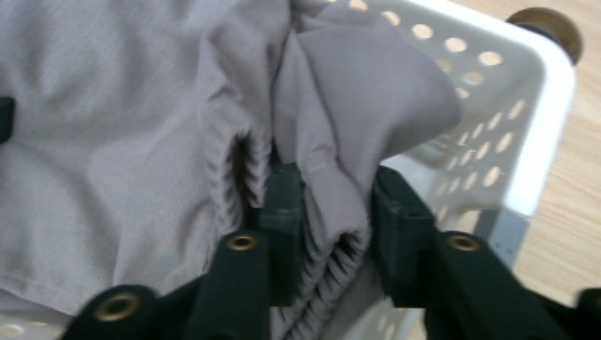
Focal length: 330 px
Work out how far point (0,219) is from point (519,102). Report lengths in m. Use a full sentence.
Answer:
Going straight from point (0,219) to point (519,102) covers 0.24 m.
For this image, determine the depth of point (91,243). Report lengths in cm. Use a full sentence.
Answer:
The range from the camera to point (91,243) is 15 cm.
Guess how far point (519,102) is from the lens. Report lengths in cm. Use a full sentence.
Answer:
The range from the camera to point (519,102) is 13 cm.
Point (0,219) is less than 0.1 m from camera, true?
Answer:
No
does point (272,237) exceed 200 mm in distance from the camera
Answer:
No
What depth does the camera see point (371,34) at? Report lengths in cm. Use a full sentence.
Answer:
From the viewpoint of this photo, point (371,34) is 11 cm away.
